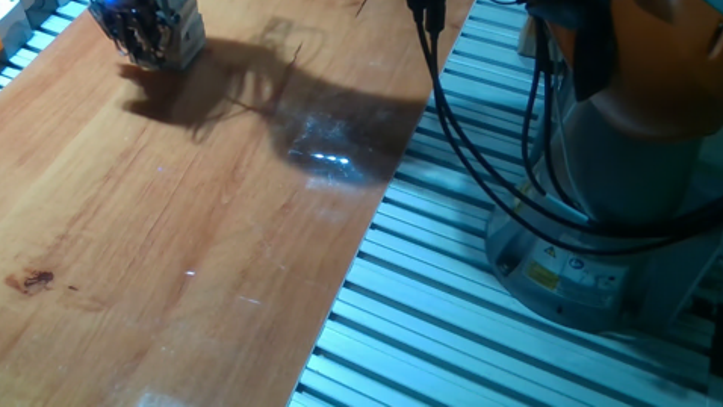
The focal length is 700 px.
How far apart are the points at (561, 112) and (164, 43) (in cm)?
54.1
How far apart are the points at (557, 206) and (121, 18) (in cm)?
61.7
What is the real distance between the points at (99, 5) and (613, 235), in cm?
72.3
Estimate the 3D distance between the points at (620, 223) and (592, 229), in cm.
2.7
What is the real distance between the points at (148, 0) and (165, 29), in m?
0.045
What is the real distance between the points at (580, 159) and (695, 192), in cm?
10.8
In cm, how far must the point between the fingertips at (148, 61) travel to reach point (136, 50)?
2.4
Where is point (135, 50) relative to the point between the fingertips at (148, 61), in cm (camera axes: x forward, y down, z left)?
-1.0, -1.5, 1.9
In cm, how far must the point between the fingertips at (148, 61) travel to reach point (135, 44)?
3.3
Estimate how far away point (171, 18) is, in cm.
96.2
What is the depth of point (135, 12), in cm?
96.6
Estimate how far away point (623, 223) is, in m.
0.661
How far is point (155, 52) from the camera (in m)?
1.019
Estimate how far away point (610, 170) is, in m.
0.662
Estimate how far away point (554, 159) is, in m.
0.695
